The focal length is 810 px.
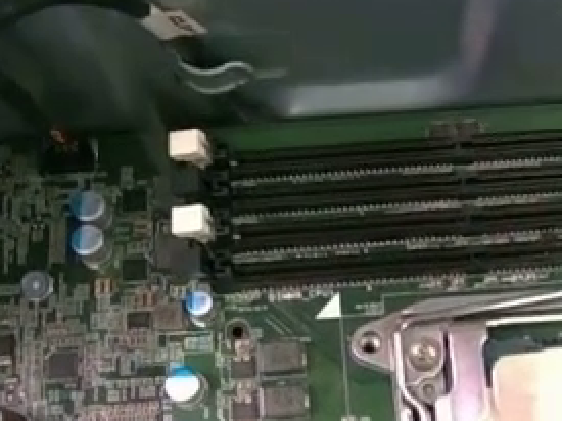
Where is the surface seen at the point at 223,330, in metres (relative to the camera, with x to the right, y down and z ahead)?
(-0.014, 0.030, 0.202)

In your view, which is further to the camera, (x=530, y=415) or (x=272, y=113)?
(x=272, y=113)

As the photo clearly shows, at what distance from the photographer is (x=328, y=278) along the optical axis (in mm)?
202

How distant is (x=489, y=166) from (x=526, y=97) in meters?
0.024

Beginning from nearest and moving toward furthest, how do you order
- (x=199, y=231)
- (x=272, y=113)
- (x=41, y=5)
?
1. (x=41, y=5)
2. (x=199, y=231)
3. (x=272, y=113)

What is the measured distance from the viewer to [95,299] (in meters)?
0.207

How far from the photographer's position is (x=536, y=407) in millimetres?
181

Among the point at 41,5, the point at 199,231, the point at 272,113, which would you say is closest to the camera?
the point at 41,5

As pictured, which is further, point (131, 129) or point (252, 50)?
point (131, 129)

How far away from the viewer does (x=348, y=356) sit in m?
0.197

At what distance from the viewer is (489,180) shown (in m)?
0.208

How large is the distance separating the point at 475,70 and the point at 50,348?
0.127 m

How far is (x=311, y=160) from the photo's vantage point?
0.697 ft

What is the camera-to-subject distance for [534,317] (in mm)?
190

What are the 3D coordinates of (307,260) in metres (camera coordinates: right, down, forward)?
(0.007, 0.013, 0.204)

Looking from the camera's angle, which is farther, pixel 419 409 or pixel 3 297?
pixel 3 297

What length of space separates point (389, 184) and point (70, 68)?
0.268 feet

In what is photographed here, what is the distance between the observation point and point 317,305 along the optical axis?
0.663 ft

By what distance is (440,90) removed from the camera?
216 mm

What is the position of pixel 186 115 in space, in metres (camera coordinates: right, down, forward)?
(-0.024, -0.025, 0.219)

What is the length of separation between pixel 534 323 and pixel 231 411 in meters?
0.077

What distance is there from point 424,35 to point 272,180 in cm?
5.3

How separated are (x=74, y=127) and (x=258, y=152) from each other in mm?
49
